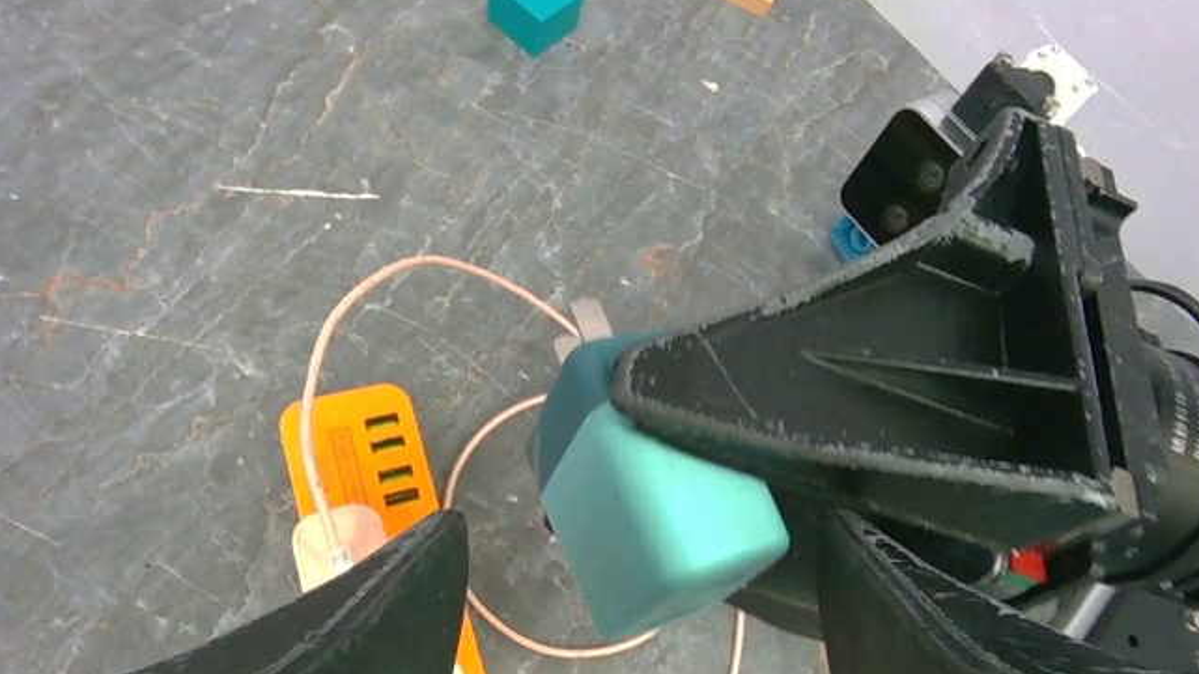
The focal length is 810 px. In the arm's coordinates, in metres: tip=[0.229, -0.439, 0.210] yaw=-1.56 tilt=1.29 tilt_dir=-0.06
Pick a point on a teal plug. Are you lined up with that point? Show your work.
Teal plug: pixel (667, 523)
Where the gripper would land if lowered straight down: (639, 529)
Error right in the picture ≈ -0.001 m
Error up in the picture ≈ -0.006 m
Picture right, in the arm's axes = (cos(yaw), sin(yaw)) = (cos(-1.56), sin(-1.56)) = (0.011, -1.000)
Picture up, in the arm's axes = (-sin(yaw), cos(yaw)) = (1.000, 0.011)
Move = error right × picture right + error up × picture up = -0.001 × (0.011, -1.000) + (-0.006) × (1.000, 0.011) = (-0.006, 0.001) m
Target = tip + move = (0.229, -0.439) + (-0.006, 0.001) = (0.223, -0.438) m
Length of the move = √((-0.006)² + 0.001²) = 0.006 m
Lined up (within 0.02 m)? 0.006 < 0.02, so yes
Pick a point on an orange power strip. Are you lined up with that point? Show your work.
Orange power strip: pixel (370, 454)
Where the gripper would land if lowered straight down: (639, 529)
Error right in the picture ≈ -0.062 m
Error up in the picture ≈ 0.069 m
Picture right, in the arm's axes = (cos(yaw), sin(yaw)) = (cos(-1.56), sin(-1.56)) = (0.011, -1.000)
Picture up, in the arm's axes = (-sin(yaw), cos(yaw)) = (1.000, 0.011)
Move = error right × picture right + error up × picture up = -0.062 × (0.011, -1.000) + 0.069 × (1.000, 0.011) = (0.068, 0.063) m
Target = tip + move = (0.229, -0.439) + (0.068, 0.063) = (0.297, -0.376) m
Length of the move = √(0.068² + 0.063²) = 0.093 m
Lined up (within 0.02 m)? 0.093 ≥ 0.02, so no
